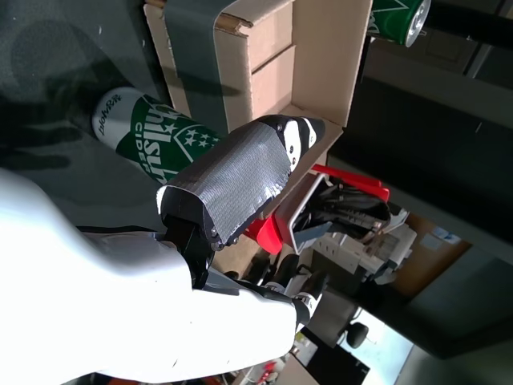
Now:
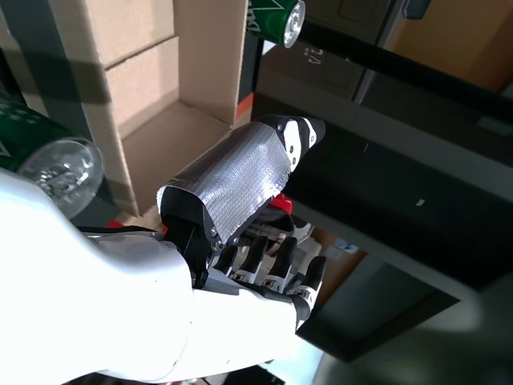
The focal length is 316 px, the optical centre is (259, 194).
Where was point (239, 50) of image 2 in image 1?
[357, 56]
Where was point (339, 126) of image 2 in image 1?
[445, 103]
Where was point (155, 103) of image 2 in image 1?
[271, 109]
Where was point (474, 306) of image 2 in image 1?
out of view
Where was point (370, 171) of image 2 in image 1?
[482, 153]
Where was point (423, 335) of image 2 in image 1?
out of view
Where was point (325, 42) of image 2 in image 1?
[441, 21]
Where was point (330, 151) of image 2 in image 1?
[433, 132]
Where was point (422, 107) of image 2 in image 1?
out of view
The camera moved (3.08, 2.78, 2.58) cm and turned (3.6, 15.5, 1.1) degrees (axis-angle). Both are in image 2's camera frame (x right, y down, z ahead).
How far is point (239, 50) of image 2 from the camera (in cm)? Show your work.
In image 1: (357, 56)
Lens distortion: small
With the camera's turn undone = (357, 56) rotated by (-3.6, -15.5, -1.1) degrees = (265, 83)
Disparity in y = 83 - 50 = 33 px
Pixels from centre = 83 - 194 = -111 px
Depth = (focal length · move down - pixels from centre · move ahead) / disparity = (316 · 2.78 - (-111) · 2.58) / 33 = (878.48 - (-286.38)) / 33 = 1164.86 / 33 = 35.3 cm
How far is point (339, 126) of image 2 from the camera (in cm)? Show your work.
In image 1: (445, 103)
Lens distortion: small
With the camera's turn undone = (445, 103) rotated by (-3.6, -15.5, -1.1) degrees = (340, 130)
Disparity in y = 130 - 126 = 4 px, too small to triangulate
Estimated depth ≈ 237.1 cm
